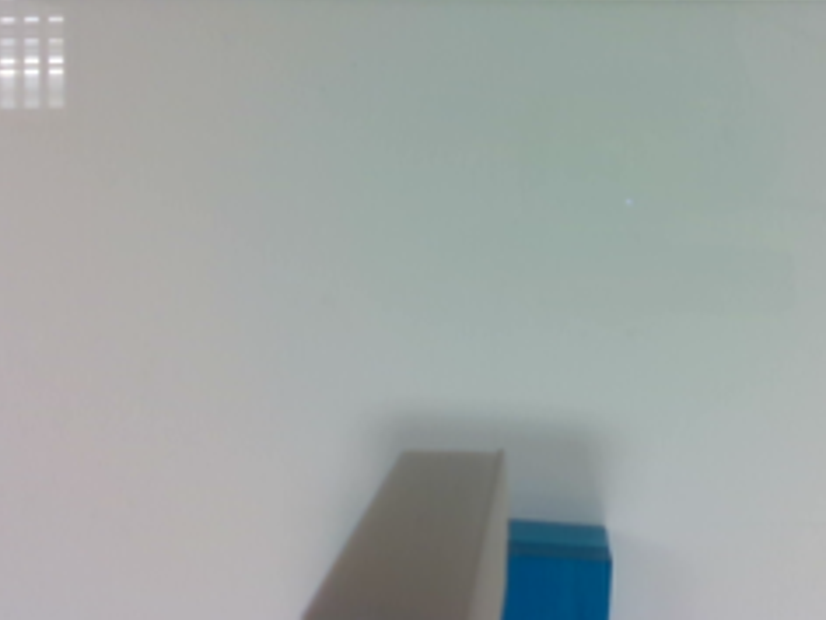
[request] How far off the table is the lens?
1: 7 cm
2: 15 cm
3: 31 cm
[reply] 3
